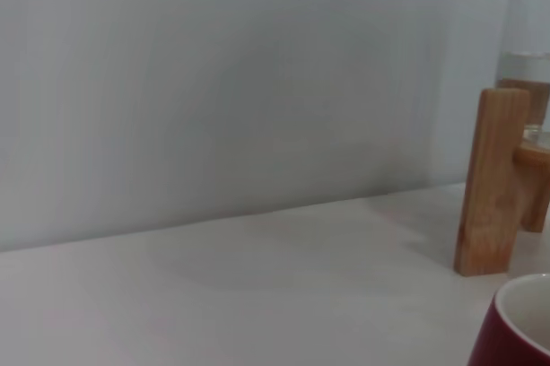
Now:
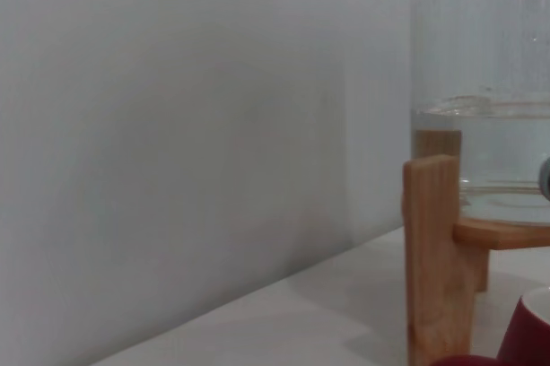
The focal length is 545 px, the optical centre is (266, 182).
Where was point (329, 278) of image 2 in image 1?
[400, 203]
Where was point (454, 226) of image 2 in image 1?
[516, 148]
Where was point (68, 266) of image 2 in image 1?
[197, 139]
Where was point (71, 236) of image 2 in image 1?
[203, 116]
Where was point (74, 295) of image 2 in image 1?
[197, 163]
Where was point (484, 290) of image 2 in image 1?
[539, 231]
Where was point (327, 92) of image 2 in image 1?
[430, 41]
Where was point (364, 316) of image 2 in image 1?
[425, 231]
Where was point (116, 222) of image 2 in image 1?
[237, 113]
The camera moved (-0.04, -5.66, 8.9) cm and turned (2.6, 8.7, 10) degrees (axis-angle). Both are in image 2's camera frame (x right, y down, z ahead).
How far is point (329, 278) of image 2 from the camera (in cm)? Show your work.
Same point in image 1: (400, 203)
Lens distortion: small
With the camera's turn undone = (400, 203) rotated by (-2.6, -8.7, -10) degrees = (319, 211)
Disparity in y = 211 − 278 = -67 px
Pixels from centre = 211 − 182 = 29 px
Depth = (focal length × move down − pixels from centre × move ahead) / disparity = (545 × (-5.66) − 29 × 8.9) / (-67) = (-3084.7 − 258.1) / (-67) = -3342.8 / (-67) = 49.9 cm
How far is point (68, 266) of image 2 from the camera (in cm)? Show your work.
Same point in image 1: (197, 139)
Lens distortion: small
With the camera's turn undone = (197, 139) rotated by (-2.6, -8.7, -10) degrees = (107, 183)
Disparity in y = 183 − 266 = -83 px
Pixels from centre = 183 − 182 = 1 px
Depth = (focal length × move down − pixels from centre × move ahead) / disparity = (545 × (-5.66) − 1 × 8.9) / (-83) = (-3084.7 − 8.9) / (-83) = -3093.6 / (-83) = 37.3 cm
